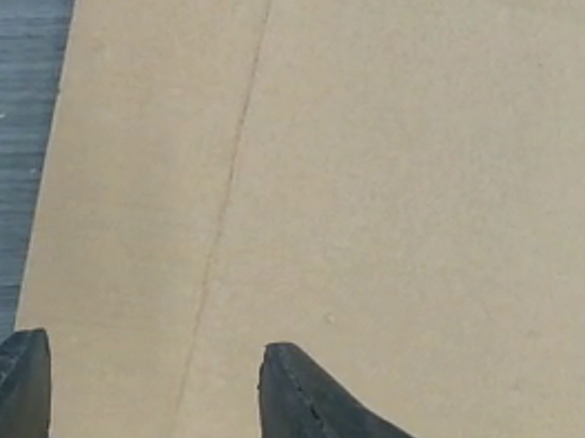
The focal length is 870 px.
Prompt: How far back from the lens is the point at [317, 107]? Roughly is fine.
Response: 264 mm

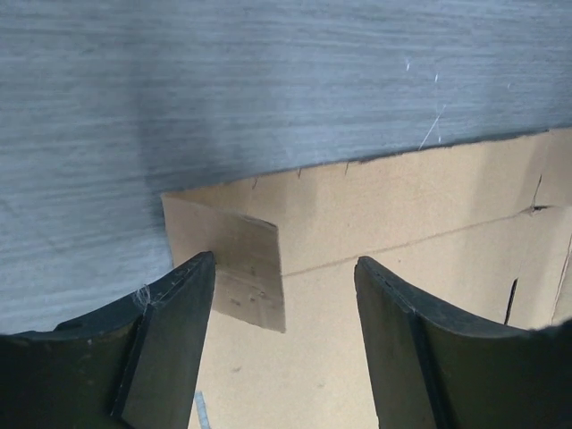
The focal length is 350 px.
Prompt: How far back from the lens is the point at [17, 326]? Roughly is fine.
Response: 151 mm

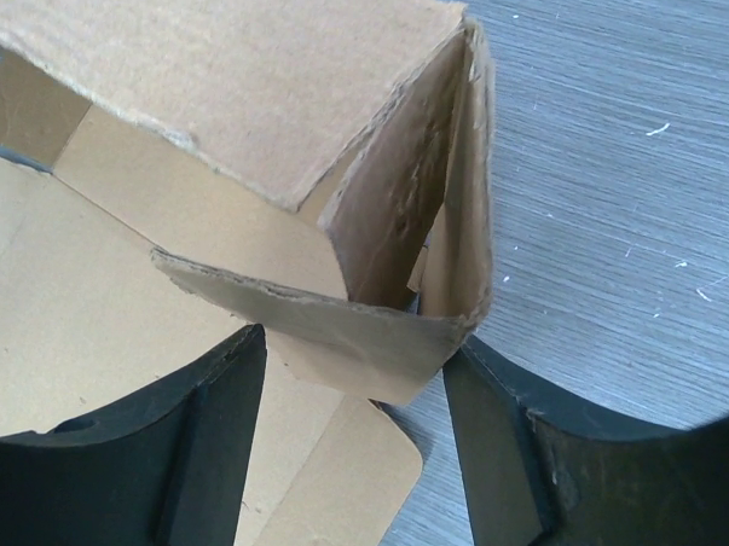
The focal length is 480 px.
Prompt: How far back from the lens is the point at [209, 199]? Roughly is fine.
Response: 294 mm

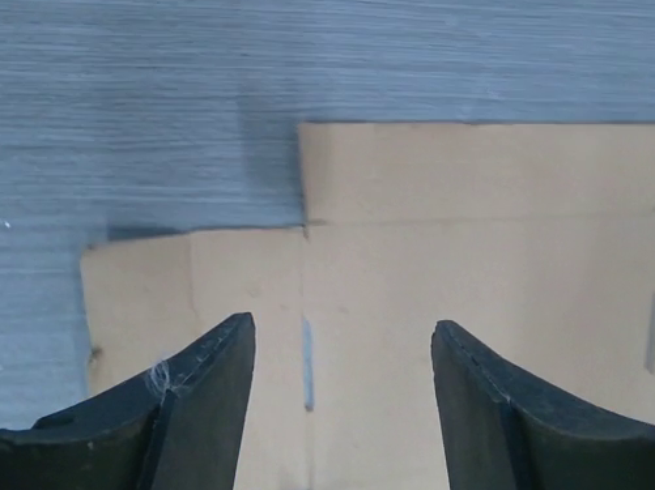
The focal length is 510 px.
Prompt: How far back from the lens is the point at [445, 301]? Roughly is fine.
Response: 331 mm

